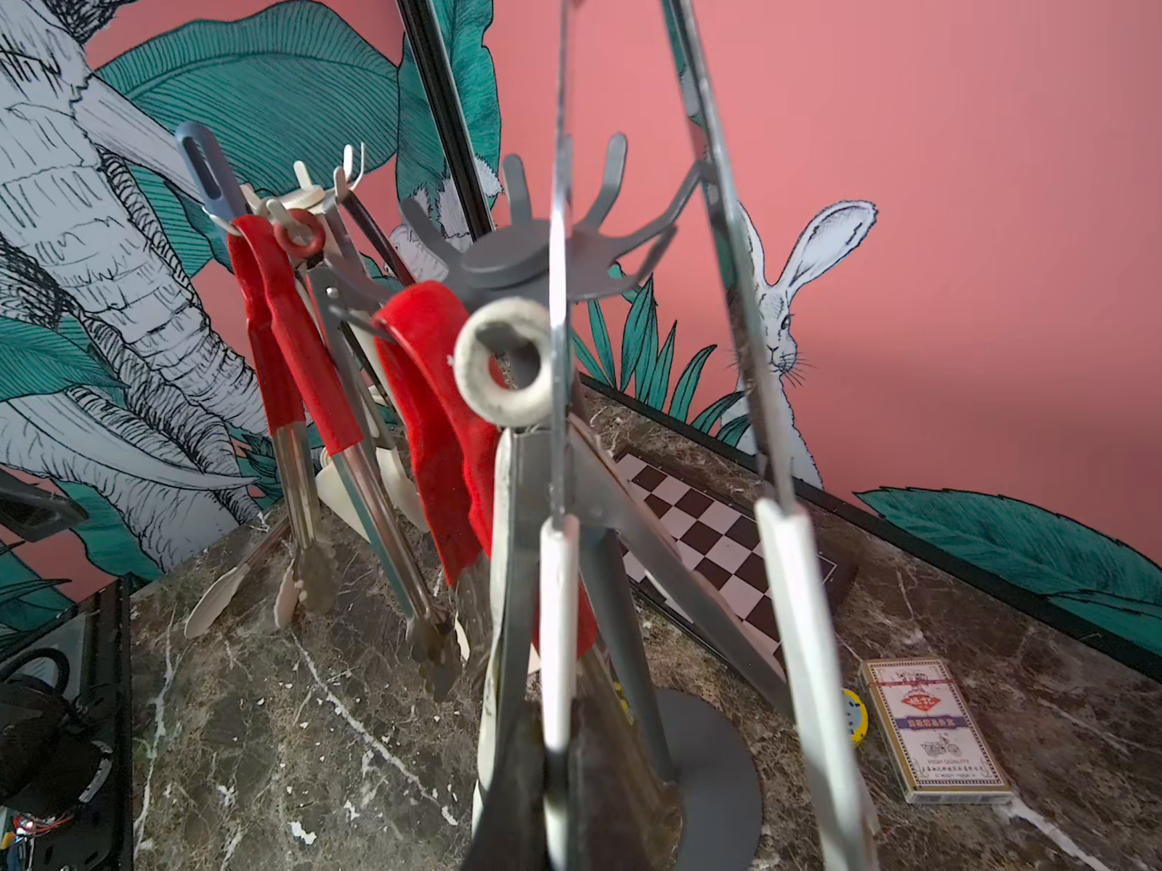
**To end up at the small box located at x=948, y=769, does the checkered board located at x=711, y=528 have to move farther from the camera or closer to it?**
closer

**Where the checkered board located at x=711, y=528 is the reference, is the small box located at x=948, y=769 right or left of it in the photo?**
right

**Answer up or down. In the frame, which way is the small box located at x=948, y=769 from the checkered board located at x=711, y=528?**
down

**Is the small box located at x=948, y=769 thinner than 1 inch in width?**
No

